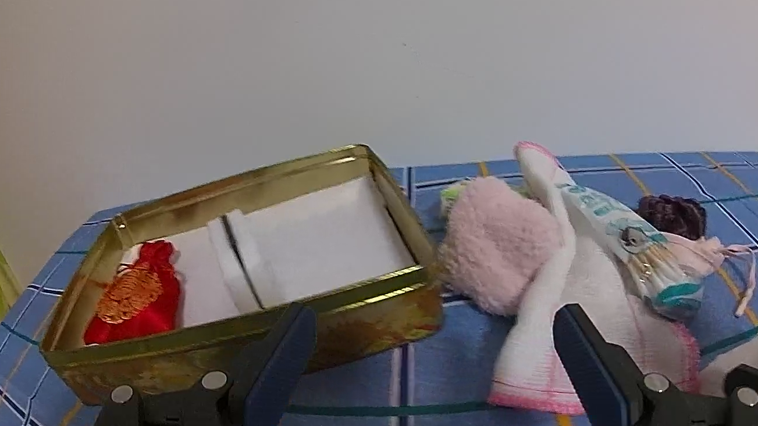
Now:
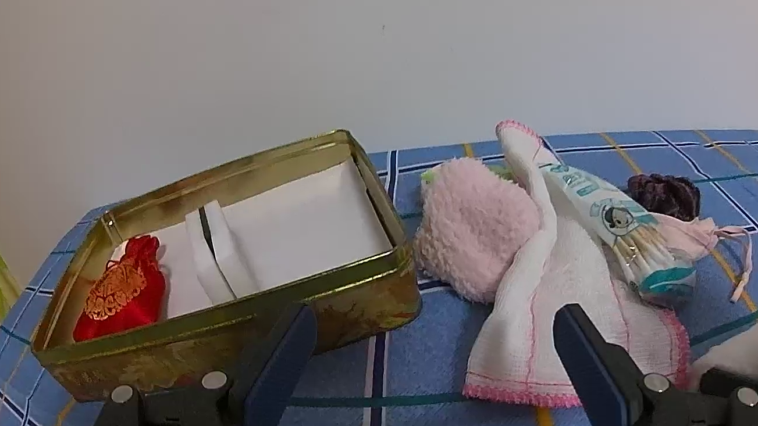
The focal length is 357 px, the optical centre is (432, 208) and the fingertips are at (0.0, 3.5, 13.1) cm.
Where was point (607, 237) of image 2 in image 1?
[622, 255]
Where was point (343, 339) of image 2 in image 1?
[368, 350]
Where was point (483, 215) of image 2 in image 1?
[508, 232]
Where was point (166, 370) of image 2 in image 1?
[184, 377]
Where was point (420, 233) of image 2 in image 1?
[443, 249]
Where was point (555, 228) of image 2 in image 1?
[574, 246]
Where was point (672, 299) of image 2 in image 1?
[682, 313]
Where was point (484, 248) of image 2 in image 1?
[508, 264]
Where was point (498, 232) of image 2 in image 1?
[522, 249]
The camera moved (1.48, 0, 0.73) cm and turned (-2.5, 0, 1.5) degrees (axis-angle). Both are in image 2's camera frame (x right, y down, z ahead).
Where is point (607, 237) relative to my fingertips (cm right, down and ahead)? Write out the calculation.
In image 1: (622, 255)
Lens distortion: too large to triangulate
Depth ≈ 17.2 cm
Right of the camera ≈ 9.3 cm
Down from the camera ≈ 1.5 cm
Offset = (right, down, depth) - fingertips = (9.3, 1.5, 17.2) - (0.0, 3.5, 13.1) = (9.3, -2.0, 4.1) cm
Between the fingers? no
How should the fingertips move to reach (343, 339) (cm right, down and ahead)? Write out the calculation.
In image 1: (368, 350)
Lens distortion: too large to triangulate
Depth ≈ 17.3 cm
Right of the camera ≈ -4.6 cm
Down from the camera ≈ 6.8 cm
Offset = (right, down, depth) - fingertips = (-4.6, 6.8, 17.3) - (0.0, 3.5, 13.1) = (-4.6, 3.3, 4.2) cm
Between the fingers? no
